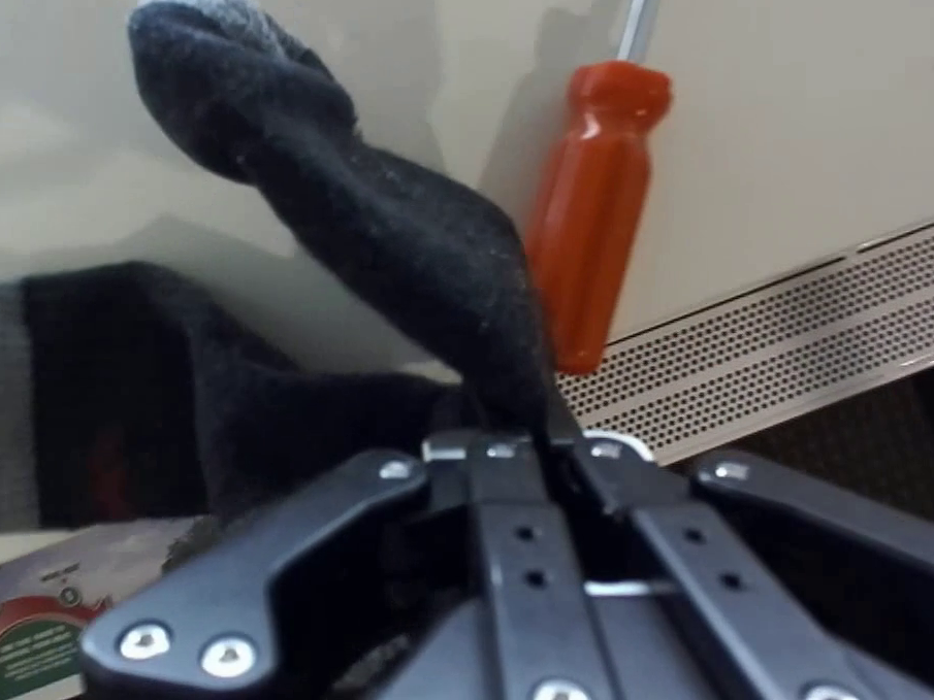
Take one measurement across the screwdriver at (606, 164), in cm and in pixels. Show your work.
True span ≈ 3.0 cm
Endpoints: (550, 149), (650, 176)
Apparent span = √((650 - 550)² + (176 - 149)²) = 104 px
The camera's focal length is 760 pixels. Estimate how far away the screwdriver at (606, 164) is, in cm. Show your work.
Depth = focal length · true span / apparent span = 760 · 3.0 / 104 = 21.9 cm
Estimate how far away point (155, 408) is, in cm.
22.2
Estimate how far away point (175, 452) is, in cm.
22.2
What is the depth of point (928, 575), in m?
0.10
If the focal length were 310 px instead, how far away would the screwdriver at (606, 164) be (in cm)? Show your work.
Depth = focal length · true span / apparent span = 310 · 3.0 / 104 = 8.9 cm
